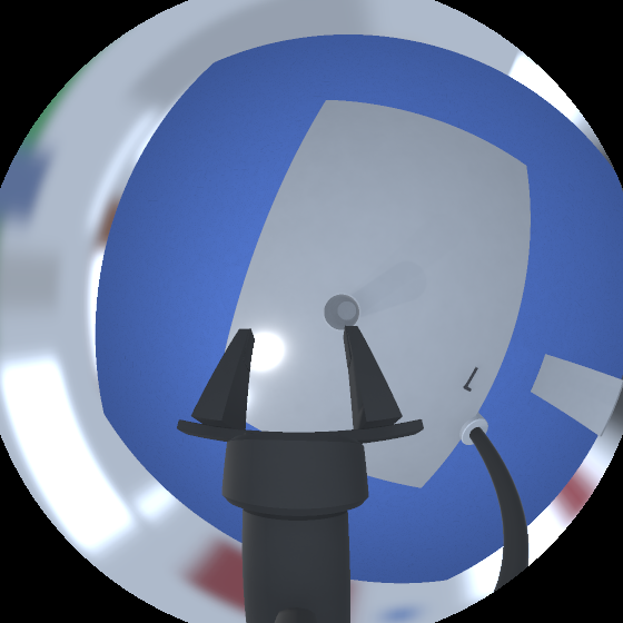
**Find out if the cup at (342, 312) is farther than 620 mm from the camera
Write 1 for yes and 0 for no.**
0

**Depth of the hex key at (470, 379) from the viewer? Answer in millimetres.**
400 mm

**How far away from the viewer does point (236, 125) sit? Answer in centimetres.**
158.4 cm

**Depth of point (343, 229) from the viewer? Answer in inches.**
19.0 in

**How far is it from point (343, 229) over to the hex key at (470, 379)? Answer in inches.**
19.7 in

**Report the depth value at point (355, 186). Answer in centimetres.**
46.9 cm

